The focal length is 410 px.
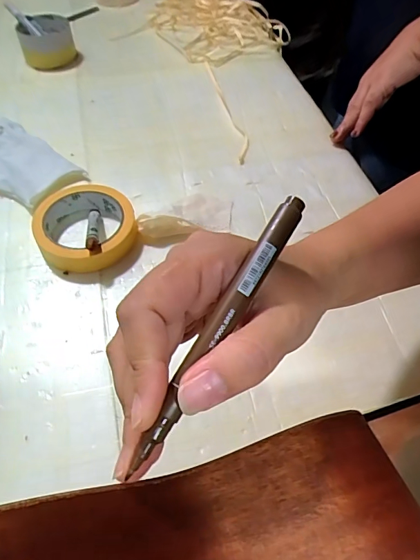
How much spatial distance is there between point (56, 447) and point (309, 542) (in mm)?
225

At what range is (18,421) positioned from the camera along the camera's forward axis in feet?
1.058

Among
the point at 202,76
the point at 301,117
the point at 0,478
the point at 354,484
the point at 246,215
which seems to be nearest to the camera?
the point at 354,484

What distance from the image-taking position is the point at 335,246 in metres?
0.218

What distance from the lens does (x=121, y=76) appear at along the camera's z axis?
0.640m

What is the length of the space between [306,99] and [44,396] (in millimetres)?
504

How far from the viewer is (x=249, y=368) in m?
0.143

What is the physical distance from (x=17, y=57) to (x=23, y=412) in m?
0.549

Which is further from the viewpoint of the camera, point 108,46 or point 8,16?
point 108,46

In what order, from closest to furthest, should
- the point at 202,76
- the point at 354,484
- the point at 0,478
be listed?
the point at 354,484 → the point at 0,478 → the point at 202,76

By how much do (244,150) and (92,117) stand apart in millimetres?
219

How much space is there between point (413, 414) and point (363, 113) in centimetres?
39.1

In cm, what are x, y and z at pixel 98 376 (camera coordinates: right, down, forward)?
(-9.3, 8.0, 34.5)

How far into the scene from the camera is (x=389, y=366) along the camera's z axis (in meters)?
0.353

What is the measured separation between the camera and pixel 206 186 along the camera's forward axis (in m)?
0.485

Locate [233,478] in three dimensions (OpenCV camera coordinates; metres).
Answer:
(0.009, 0.079, 0.165)

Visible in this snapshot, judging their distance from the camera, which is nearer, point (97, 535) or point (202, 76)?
point (97, 535)

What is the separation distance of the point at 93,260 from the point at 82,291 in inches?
1.25

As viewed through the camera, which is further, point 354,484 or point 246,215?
point 246,215

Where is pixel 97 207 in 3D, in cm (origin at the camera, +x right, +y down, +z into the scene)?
(-12.4, -8.0, 45.9)

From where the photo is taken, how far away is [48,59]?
2.094 feet

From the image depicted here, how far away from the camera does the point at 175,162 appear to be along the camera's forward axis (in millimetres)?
518

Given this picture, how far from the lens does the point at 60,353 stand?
14.11 inches
